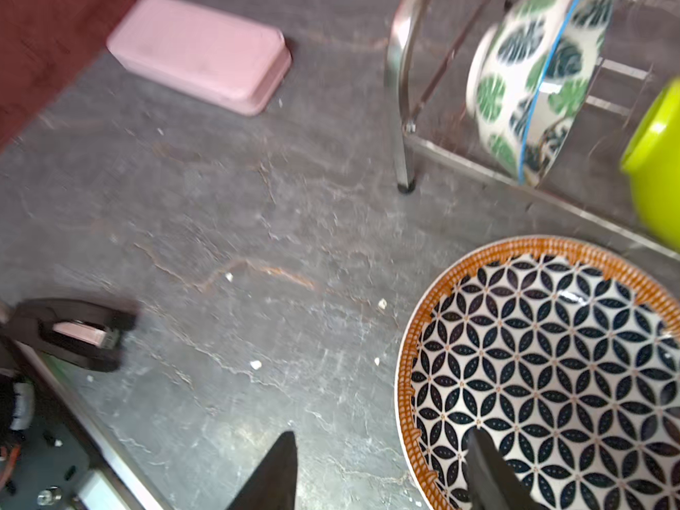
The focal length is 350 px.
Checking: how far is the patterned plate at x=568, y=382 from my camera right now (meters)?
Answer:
0.230 m
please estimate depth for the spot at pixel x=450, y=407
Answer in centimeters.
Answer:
24.1 cm
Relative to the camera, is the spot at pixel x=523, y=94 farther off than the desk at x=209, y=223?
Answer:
no
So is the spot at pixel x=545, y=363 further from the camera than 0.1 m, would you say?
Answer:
yes
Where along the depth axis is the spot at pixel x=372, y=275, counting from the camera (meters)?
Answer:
0.300 m
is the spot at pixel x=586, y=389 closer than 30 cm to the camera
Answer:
yes
